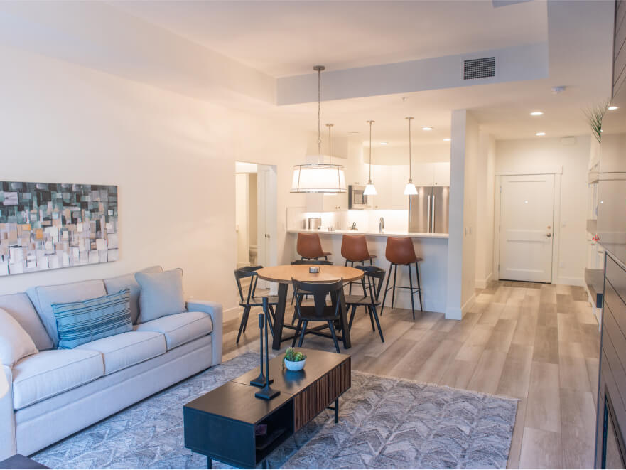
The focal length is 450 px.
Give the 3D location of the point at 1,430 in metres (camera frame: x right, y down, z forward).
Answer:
(-1.75, 1.10, 2.52)

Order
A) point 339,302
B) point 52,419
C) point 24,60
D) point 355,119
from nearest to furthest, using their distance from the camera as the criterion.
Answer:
1. point 52,419
2. point 24,60
3. point 339,302
4. point 355,119

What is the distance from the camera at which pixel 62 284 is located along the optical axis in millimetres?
3718

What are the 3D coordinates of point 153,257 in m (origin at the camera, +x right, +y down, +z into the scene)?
(-1.65, 0.23, 4.66)

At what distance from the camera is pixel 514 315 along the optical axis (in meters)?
6.23

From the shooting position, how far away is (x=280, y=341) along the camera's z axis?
4.82m

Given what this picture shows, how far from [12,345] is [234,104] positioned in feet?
11.9

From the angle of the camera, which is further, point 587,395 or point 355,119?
point 355,119

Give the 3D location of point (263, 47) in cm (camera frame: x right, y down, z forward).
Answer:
(-49, -186, 451)

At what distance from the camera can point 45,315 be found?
337cm

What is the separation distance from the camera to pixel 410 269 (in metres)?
6.31

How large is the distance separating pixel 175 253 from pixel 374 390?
2.59m

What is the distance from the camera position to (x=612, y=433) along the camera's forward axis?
57.2 inches

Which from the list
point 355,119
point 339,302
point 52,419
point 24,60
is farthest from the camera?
point 355,119

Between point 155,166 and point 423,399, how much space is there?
133 inches

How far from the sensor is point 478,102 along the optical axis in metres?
5.48

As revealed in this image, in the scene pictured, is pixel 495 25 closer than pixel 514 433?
No

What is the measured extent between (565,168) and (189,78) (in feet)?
23.0

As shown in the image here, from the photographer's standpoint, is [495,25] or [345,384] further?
[495,25]

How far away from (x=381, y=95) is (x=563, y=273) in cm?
562

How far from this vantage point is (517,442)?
2.92 m

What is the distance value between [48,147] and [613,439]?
404 cm

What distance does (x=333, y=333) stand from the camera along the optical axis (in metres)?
4.50
